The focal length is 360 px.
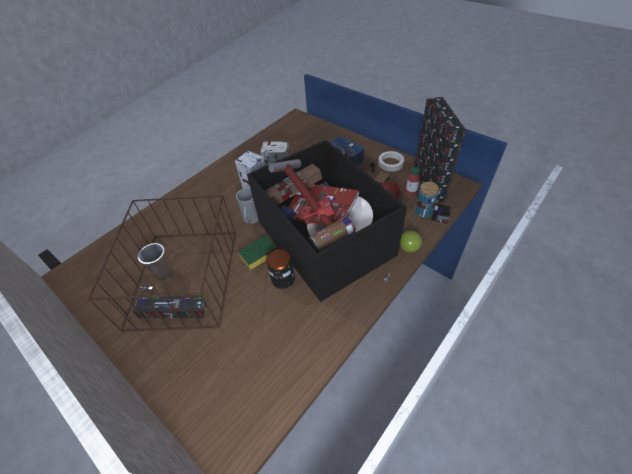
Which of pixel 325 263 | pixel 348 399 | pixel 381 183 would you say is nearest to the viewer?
pixel 325 263

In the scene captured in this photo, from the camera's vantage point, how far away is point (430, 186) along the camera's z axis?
120.1 centimetres

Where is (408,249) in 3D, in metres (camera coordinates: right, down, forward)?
(0.289, 0.038, 1.141)

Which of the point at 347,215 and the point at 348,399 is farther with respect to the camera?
the point at 348,399

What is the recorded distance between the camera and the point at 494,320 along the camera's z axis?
1802 millimetres

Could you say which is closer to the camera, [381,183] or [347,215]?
[347,215]

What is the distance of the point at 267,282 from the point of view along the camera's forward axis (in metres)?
1.13

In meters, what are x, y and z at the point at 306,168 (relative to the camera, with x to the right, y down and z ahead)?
(-0.030, -0.226, 1.200)

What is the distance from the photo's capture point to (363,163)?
1.48m

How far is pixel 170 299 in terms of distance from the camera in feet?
3.49

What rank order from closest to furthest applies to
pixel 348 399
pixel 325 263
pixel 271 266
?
1. pixel 325 263
2. pixel 271 266
3. pixel 348 399

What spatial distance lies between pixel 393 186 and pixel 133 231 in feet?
3.10

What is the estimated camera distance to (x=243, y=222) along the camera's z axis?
130.6cm

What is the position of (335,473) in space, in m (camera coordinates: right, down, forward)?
(0.076, 0.929, 1.426)

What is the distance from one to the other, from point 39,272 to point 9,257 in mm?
1494

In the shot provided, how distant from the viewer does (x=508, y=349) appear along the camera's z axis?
67.08 inches

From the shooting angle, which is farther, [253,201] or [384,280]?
[253,201]

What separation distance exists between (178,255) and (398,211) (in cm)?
73.7

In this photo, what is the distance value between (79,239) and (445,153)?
2.27 meters

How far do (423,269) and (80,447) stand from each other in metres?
1.81

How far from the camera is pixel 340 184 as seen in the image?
4.164 feet

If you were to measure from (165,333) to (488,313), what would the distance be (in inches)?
60.05

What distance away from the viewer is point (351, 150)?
144.0cm
